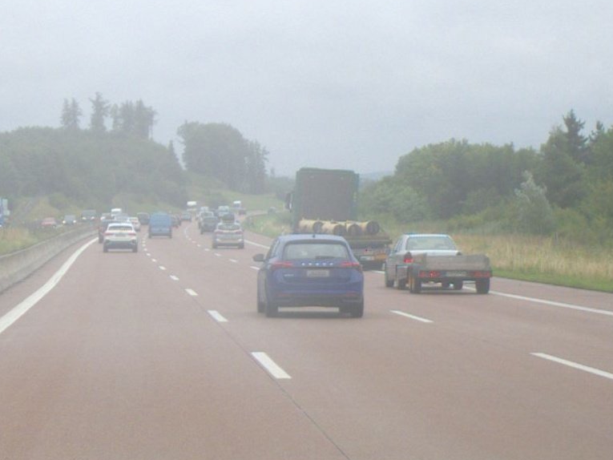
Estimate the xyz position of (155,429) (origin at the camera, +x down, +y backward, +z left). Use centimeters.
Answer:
(150, -2073, 114)

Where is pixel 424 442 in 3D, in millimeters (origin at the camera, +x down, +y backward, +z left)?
(1540, -20027, -856)

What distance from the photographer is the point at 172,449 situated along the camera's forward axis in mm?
19120

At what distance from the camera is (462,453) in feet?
62.8

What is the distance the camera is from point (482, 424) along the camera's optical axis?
22.1 meters

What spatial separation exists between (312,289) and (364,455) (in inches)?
1086

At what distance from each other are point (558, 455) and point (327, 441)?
6.10ft

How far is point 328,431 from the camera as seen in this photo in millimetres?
20984

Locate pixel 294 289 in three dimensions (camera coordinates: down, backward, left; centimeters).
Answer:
(99, -4628, 20)

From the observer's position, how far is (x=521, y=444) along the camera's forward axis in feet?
65.9

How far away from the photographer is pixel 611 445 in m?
19.8

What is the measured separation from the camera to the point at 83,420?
22166mm

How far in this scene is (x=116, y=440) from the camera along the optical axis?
20074mm

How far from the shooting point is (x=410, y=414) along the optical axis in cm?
2310
